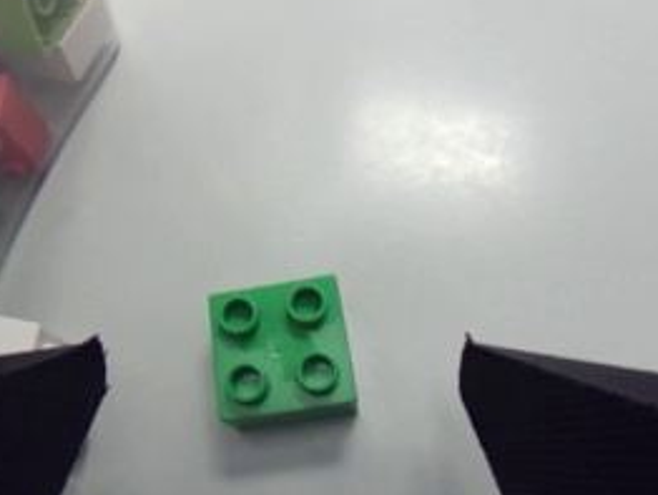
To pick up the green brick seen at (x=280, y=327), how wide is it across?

From the image, the width of the green brick seen at (x=280, y=327) is estimated at 3.1 cm.

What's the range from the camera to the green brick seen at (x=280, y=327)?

Seen from the camera, the green brick seen at (x=280, y=327) lies at a depth of 13.1 cm.

